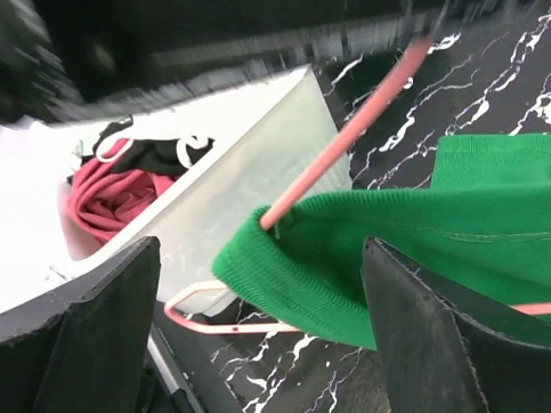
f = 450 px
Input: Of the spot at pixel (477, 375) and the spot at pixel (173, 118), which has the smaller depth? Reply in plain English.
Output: Of the spot at pixel (477, 375) and the spot at pixel (173, 118), the lower depth value goes to the spot at pixel (477, 375).
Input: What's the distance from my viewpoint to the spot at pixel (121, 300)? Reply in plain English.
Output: Seen from the camera, the spot at pixel (121, 300) lies at a depth of 10.9cm.
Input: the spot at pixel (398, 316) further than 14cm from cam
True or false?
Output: false
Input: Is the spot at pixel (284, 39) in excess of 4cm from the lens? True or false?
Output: true
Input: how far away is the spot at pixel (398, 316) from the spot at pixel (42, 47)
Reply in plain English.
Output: A string stretched from the spot at pixel (42, 47) to the spot at pixel (398, 316) would measure 9.3cm.
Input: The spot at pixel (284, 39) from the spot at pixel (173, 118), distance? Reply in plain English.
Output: A straight line from the spot at pixel (284, 39) to the spot at pixel (173, 118) would be 34.9cm long.
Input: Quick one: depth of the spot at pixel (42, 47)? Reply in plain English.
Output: The range from the camera to the spot at pixel (42, 47) is 6.6cm.
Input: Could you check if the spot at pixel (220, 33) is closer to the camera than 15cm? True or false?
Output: true
